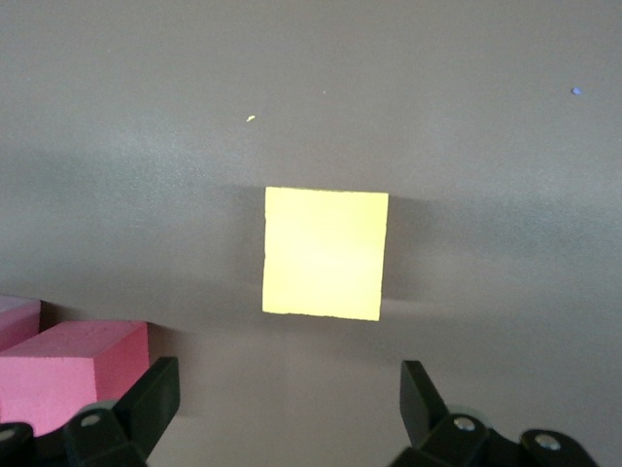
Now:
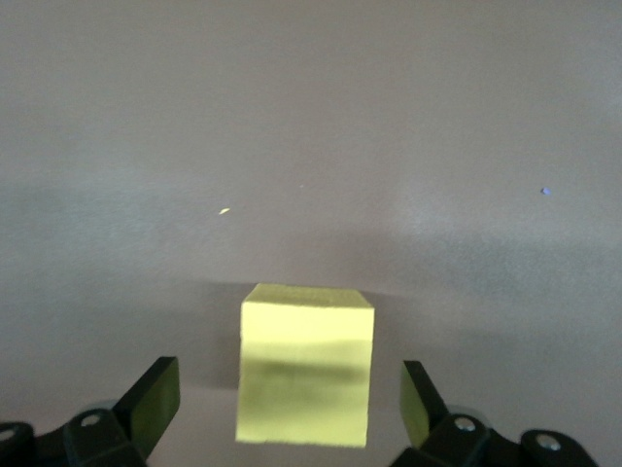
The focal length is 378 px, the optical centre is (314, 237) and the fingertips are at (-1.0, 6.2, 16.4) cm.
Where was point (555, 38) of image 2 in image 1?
out of view
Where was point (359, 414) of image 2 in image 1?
[373, 293]
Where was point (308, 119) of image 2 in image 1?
[330, 23]
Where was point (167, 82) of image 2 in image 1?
out of view
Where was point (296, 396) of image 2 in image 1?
[316, 276]
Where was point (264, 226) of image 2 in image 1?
[289, 131]
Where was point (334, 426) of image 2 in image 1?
[350, 303]
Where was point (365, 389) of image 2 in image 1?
[380, 270]
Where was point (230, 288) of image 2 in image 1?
[258, 191]
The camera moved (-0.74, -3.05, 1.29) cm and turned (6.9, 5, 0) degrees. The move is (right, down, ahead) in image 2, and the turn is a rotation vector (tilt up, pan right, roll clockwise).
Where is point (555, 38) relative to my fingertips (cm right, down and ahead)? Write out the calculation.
Match in image 1: out of view, so can't triangulate
Depth by eye ~ 23.2 cm
Right of the camera ~ 15.0 cm
Down from the camera ~ -12.4 cm
From the fingertips = (right, down, depth) - fingertips = (15.0, -12.4, 23.2) - (-1.0, 6.2, 16.4) = (16.0, -18.6, 6.8) cm
Between the fingers? no
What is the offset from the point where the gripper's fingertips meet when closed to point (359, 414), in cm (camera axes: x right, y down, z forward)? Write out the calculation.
Match in image 1: (373, 293)
Lens distortion: small
Corrected for the turn = (373, 293) rotated by (-6.9, -5, 0) degrees = (341, 340)
Disparity in y = 340 - 414 = -74 px
Pixels from centre = 340 - 237 = 103 px
Depth = (focal length * move down - pixels from centre * move ahead) / disparity = (378 * (-3.05) - 103 * 1.29) / (-74) = (-1152.9 - 132.87) / (-74) = -1285.77 / (-74) = 17.4 cm
Right of the camera = (x - centre x) * depth / focal length = (359 - 314) * 17.4 / 378 = 2.1 cm
Down from the camera = (y - centre y) * depth / focal length = (414 - 237) * 17.4 / 378 = 8.1 cm
From the fingertips = (right, down, depth) - fingertips = (2.1, 8.1, 17.4) - (-1.0, 6.2, 16.4) = (3.1, 1.9, 1.0) cm
Between the fingers? no
